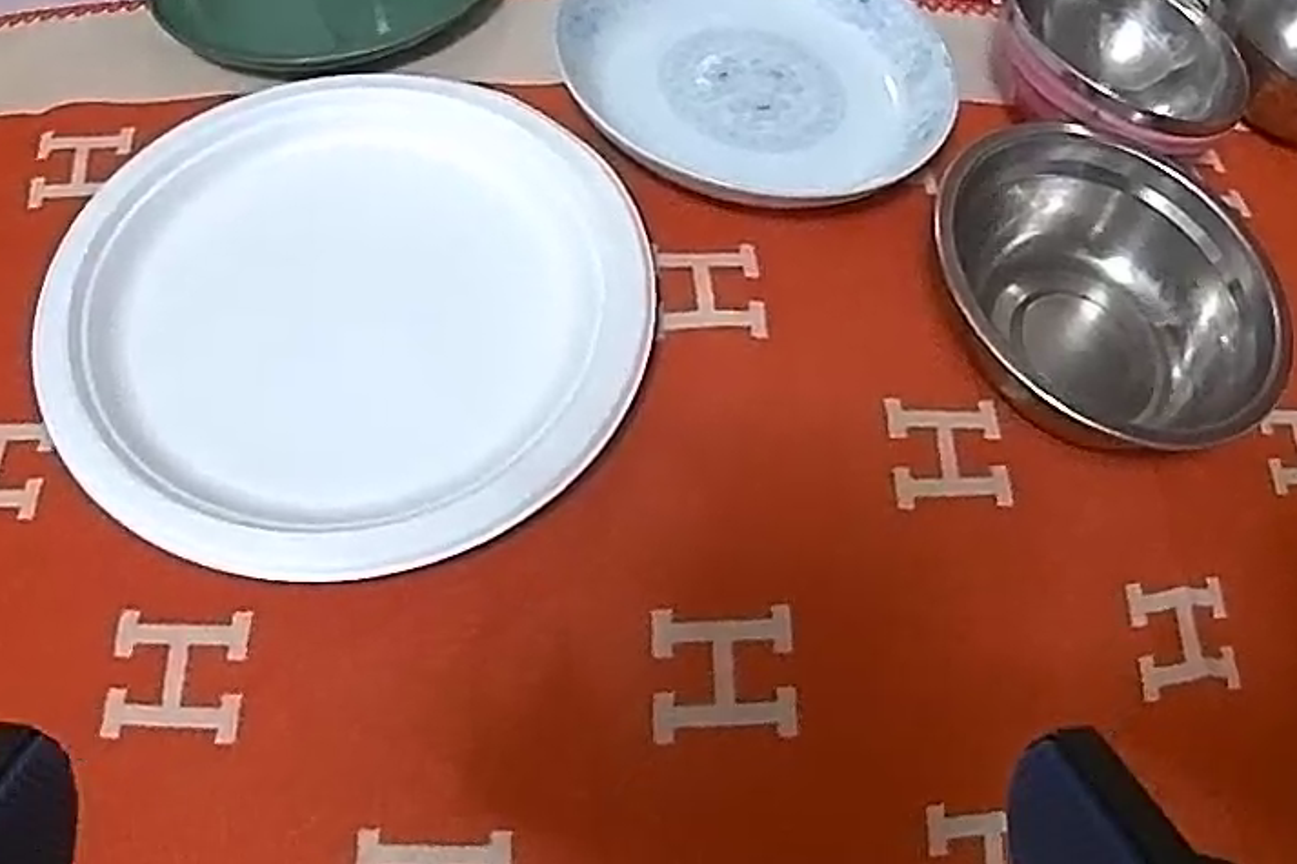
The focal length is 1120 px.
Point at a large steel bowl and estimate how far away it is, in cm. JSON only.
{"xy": [1112, 308], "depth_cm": 42.1}
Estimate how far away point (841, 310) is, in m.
0.42
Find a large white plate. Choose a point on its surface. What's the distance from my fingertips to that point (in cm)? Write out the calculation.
Where the fingertips would meet: at (527, 711), depth: about 13.1 cm
Large white plate: at (342, 326), depth: about 40.9 cm
Forward = object depth - fingertip depth = 40.9 - 13.1 = 27.8 cm
Right of the fingertips: about -6.8 cm
Down from the fingertips: about -6.9 cm
Straight-line distance = sqrt(forward^2 + right^2 + down^2) = sqrt(27.8^2 + (-6.8)^2 + (-6.9)^2) = 29.4 cm
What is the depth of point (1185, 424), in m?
0.37
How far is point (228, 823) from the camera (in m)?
0.32
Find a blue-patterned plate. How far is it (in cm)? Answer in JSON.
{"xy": [757, 93], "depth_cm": 47.6}
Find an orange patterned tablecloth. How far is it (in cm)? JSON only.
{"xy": [721, 644], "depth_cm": 35.0}
